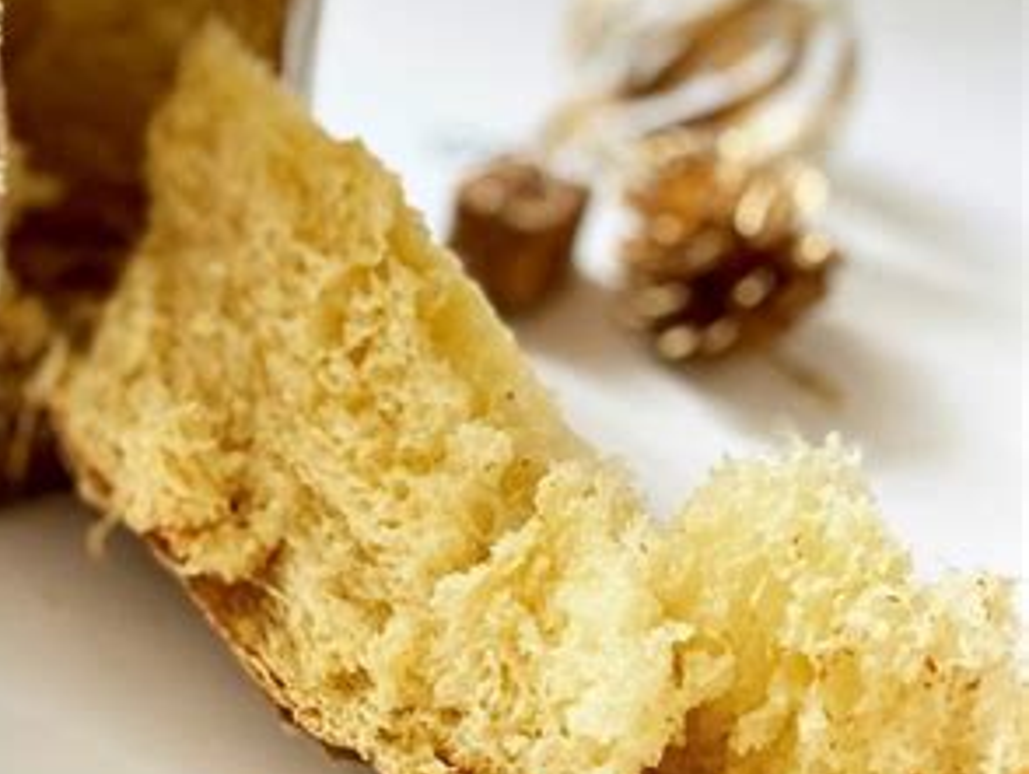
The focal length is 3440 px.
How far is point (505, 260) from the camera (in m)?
0.706
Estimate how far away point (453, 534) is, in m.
0.573
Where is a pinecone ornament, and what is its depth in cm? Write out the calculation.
Position in the image: (719, 250)
Edges: (656, 351), (782, 162)
Size in pixels = sqrt((782 - 656)**2 + (351 - 162)**2) = 227 px
True size ~ 4.6 cm
Depth = focal length * true size / size in pixels = 3440 * 4.6 / 227 = 69.7 cm
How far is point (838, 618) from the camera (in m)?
0.544
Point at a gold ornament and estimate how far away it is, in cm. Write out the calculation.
Position in the image: (708, 40)
Edges: (575, 61), (852, 22)
Size in pixels = sqrt((852 - 575)**2 + (61 - 22)**2) = 280 px
True size ~ 6.2 cm
Depth = focal length * true size / size in pixels = 3440 * 6.2 / 280 = 76.2 cm
